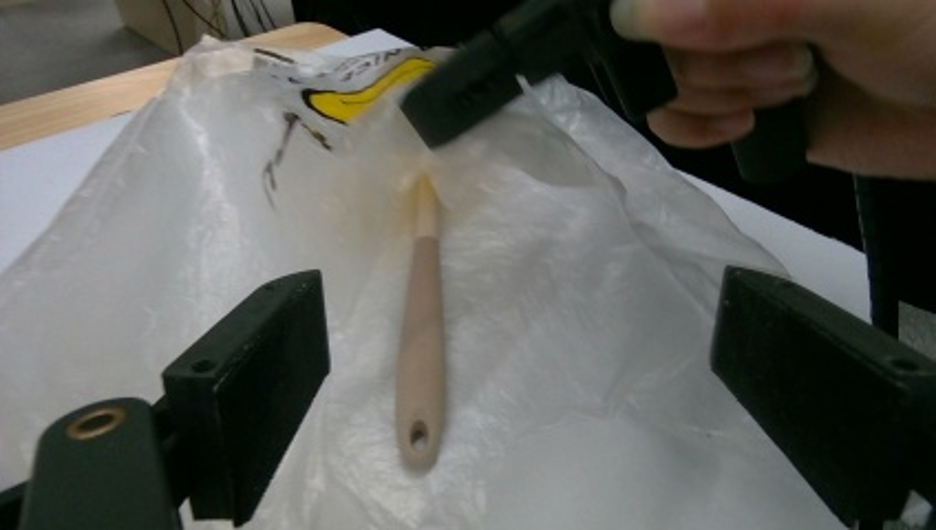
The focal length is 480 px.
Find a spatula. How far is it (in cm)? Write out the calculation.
Pixel: (422, 332)
Opposite edges: (402, 321), (442, 321)
Apparent size = 442 − 402 = 40 px
Actual size ≈ 2.1 cm
Depth = focal length × actual size / apparent size = 480 × 2.1 / 40 = 25.2 cm
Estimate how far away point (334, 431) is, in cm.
21.1
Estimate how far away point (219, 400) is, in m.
0.062
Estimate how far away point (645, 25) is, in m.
0.131
